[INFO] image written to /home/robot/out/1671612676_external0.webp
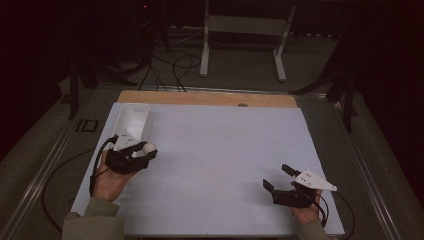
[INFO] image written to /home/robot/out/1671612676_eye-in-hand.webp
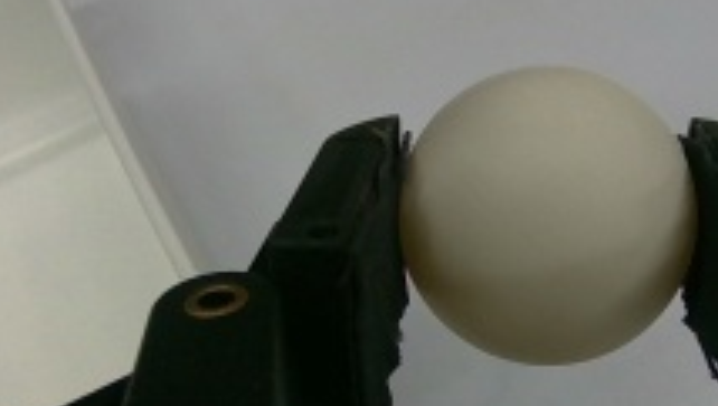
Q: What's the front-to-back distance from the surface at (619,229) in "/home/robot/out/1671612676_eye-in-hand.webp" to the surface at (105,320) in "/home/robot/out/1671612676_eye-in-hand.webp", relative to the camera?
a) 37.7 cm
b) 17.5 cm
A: b
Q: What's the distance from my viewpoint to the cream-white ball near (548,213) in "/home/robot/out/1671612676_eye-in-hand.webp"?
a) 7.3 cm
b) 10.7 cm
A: a
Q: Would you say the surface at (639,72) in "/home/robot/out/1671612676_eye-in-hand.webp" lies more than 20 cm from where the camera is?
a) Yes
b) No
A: a
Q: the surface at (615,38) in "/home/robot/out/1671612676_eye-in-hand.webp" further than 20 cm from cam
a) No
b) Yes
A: b
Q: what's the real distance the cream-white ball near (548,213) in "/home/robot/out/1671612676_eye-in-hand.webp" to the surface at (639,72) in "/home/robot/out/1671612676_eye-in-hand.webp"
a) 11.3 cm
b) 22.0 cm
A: b
